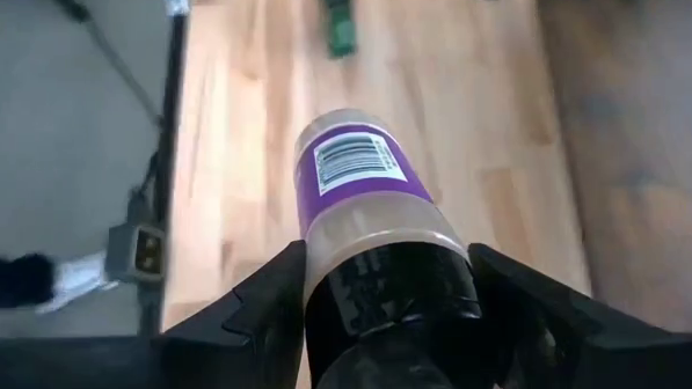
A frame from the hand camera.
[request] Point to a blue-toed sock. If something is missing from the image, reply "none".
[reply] none
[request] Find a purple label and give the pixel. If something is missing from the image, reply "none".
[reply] (363, 186)
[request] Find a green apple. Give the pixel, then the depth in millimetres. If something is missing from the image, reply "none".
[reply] none
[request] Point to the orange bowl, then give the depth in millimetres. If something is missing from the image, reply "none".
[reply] none
